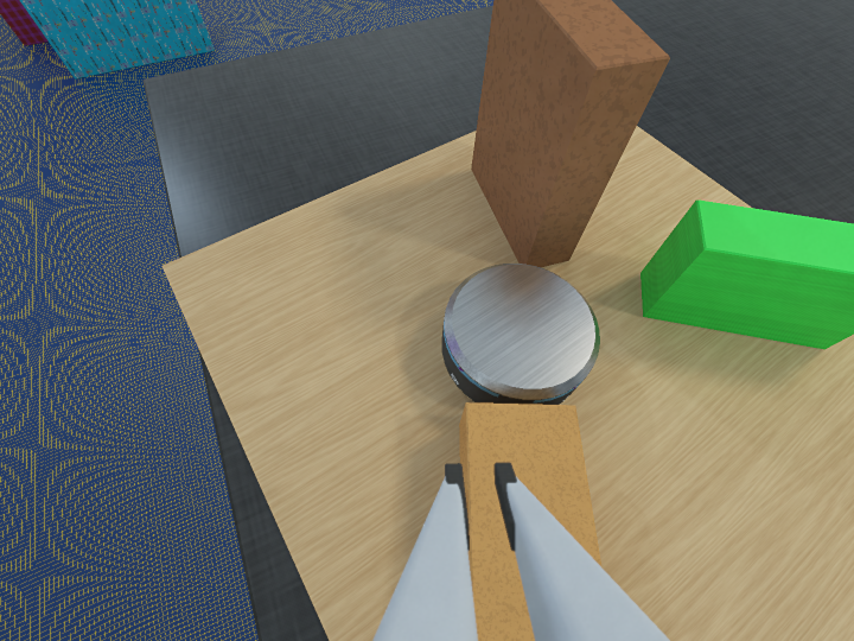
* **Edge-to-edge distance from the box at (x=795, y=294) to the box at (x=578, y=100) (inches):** 2
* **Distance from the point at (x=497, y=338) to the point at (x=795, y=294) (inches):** 6
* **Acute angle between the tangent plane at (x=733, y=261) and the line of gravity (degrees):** 0
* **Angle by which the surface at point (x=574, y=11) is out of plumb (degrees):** 90
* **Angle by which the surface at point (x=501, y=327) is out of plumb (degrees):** 90
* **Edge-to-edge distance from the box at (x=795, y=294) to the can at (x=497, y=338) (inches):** 2
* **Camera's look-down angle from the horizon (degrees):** 60
